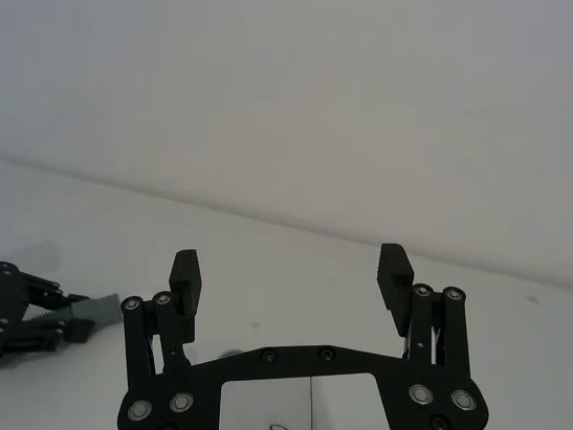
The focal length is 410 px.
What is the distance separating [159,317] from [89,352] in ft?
0.71

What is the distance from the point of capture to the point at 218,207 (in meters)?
0.49

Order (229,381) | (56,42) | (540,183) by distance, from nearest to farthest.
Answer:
(229,381) → (540,183) → (56,42)

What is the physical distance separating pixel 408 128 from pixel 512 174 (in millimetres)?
103

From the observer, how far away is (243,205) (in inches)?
18.82

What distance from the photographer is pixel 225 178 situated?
466mm

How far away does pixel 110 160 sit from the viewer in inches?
19.68

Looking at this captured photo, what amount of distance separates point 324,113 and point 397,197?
11.2 cm

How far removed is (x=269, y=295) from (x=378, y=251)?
13.4 centimetres

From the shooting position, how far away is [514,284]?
0.41 meters

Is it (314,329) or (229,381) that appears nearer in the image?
(229,381)

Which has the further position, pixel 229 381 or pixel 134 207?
pixel 134 207

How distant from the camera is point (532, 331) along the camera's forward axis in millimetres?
361

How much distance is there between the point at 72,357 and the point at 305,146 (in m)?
0.28

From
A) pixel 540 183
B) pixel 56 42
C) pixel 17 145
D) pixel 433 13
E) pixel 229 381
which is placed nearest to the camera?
pixel 229 381

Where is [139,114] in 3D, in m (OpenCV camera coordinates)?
(-0.164, -0.112, 0.454)

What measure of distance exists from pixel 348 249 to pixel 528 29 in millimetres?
246

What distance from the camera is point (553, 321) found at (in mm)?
372

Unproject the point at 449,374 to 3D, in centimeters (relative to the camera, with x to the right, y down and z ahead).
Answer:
(4.5, 4.4, 11.4)

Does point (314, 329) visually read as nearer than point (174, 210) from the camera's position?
Yes

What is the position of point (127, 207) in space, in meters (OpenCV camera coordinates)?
(-0.188, -0.009, 0.478)

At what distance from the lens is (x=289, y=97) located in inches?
15.52

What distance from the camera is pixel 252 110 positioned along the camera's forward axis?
1.351 feet
